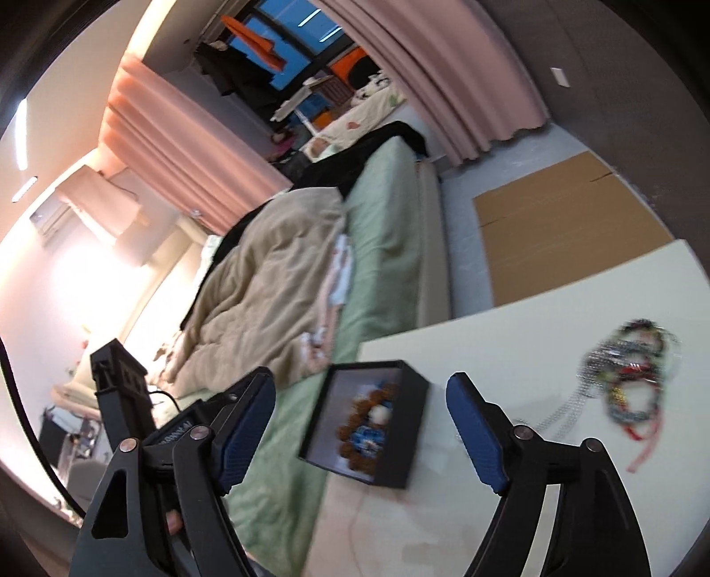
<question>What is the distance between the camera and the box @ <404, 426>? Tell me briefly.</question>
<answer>About 0.224 m.</answer>
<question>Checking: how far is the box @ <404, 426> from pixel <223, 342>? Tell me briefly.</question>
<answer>About 0.615 m, straight-line.</answer>
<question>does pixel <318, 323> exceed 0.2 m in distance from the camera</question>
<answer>Yes</answer>
